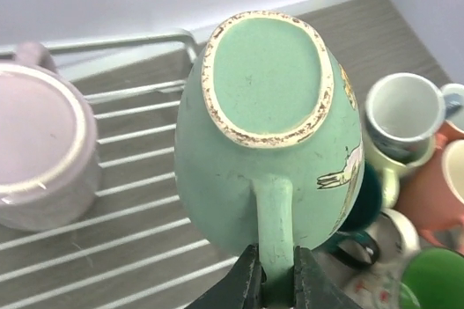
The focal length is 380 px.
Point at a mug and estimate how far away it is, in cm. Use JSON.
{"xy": [268, 146], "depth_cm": 11.2}
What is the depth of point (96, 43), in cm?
31.4
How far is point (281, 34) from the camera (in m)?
0.118
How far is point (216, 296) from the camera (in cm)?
9.5
